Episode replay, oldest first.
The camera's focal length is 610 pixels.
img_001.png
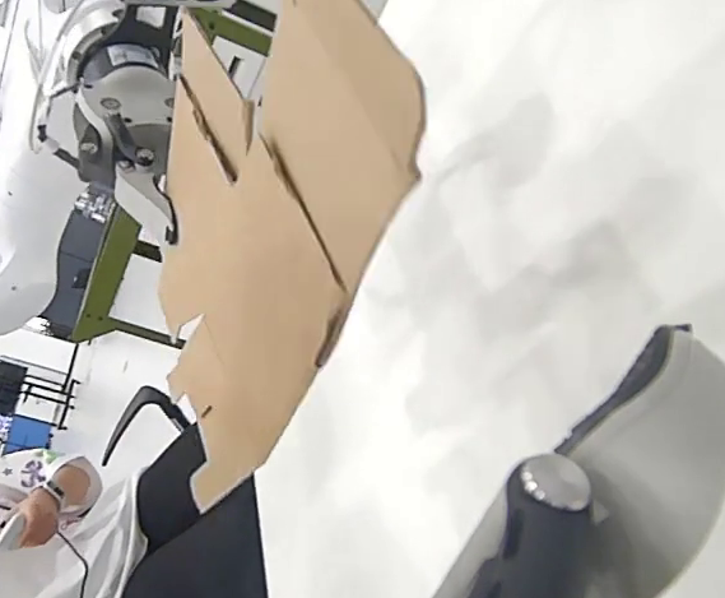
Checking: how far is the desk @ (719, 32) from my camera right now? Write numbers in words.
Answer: twenty-eight centimetres
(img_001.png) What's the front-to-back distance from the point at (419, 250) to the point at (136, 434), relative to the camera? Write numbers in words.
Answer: seventy-six centimetres
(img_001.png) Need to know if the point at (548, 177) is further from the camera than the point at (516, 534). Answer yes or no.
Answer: yes
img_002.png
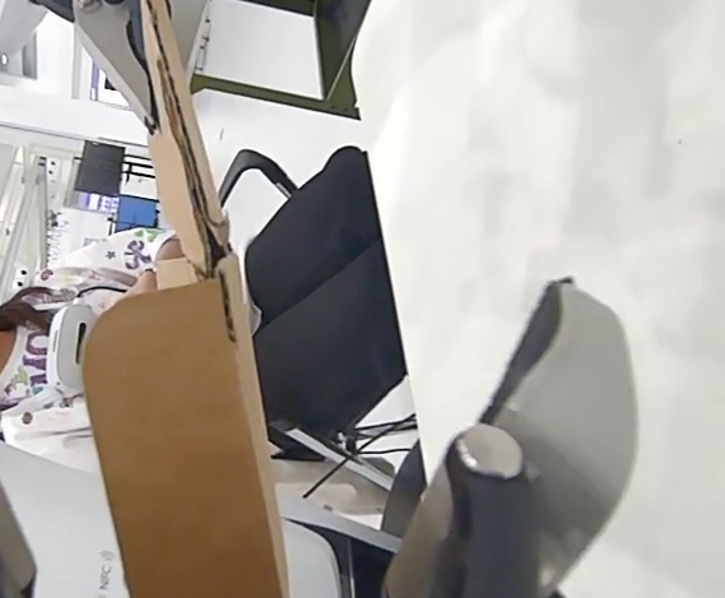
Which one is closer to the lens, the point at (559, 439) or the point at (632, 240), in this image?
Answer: the point at (559, 439)
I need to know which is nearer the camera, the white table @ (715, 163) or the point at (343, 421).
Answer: the white table @ (715, 163)
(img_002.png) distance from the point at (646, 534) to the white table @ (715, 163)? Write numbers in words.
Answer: fourteen centimetres
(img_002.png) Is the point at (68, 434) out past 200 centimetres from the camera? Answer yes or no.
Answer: no
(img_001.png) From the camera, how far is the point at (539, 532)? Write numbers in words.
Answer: eight centimetres
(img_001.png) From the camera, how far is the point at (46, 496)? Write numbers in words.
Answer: ninety-seven centimetres
